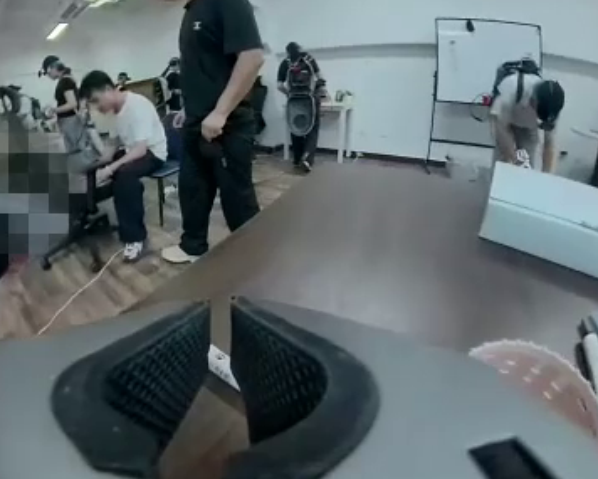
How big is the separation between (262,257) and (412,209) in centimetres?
28.5

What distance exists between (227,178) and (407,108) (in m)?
2.756

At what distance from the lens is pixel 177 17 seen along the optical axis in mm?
2899

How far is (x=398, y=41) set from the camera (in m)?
2.407

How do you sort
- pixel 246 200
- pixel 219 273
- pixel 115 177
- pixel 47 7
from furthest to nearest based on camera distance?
1. pixel 47 7
2. pixel 115 177
3. pixel 246 200
4. pixel 219 273

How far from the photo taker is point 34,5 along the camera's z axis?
146.8 cm

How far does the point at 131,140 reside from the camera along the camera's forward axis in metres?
1.367

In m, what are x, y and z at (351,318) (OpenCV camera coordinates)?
(0.051, 0.076, 0.256)

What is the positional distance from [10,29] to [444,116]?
682.4 cm

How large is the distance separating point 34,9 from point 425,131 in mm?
6603

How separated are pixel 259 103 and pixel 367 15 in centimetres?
179.3

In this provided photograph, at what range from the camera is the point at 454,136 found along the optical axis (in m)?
2.658

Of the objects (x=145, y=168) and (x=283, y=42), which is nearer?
(x=145, y=168)

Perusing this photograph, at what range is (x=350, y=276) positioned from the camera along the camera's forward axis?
30.7 cm

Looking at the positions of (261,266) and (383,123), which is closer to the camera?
(261,266)

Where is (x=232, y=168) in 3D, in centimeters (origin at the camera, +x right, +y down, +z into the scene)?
(-26.8, -28.7, 99.5)

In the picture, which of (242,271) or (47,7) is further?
(47,7)

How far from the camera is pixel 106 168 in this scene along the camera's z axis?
128.4 cm

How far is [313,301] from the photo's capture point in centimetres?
27.2

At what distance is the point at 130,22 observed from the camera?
3087mm

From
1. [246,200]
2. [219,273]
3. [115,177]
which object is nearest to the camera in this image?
[219,273]

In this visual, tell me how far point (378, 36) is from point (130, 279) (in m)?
3.473

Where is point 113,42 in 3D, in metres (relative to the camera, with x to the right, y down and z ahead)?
(-3.778, -4.086, 3.312)
